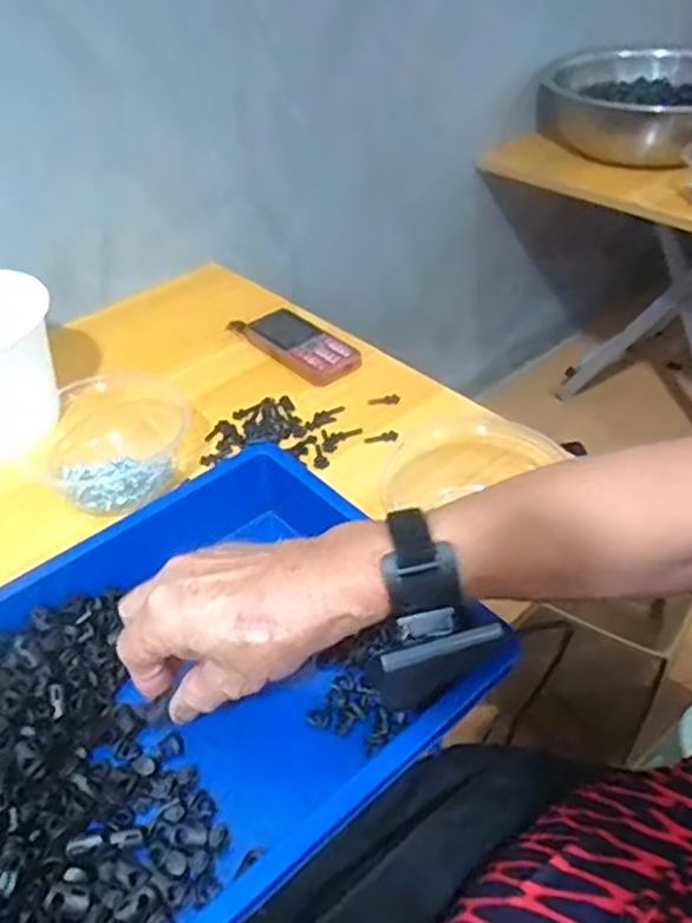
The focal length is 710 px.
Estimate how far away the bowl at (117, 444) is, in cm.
58.8
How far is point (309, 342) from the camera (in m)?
0.722
